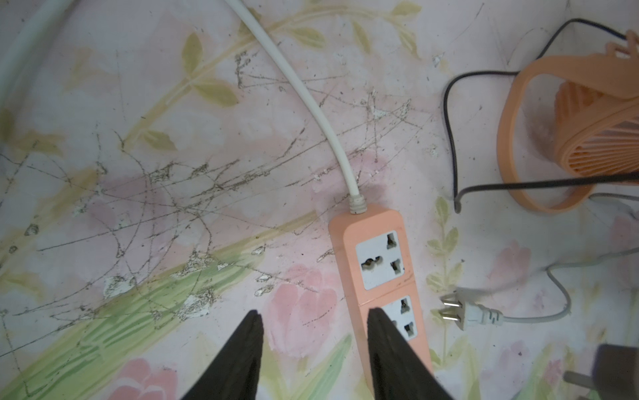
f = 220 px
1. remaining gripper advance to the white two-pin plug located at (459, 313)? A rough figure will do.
3 in
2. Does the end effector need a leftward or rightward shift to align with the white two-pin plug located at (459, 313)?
Right
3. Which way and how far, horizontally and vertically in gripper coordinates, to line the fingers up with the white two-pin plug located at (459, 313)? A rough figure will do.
5 in right, then 4 in down
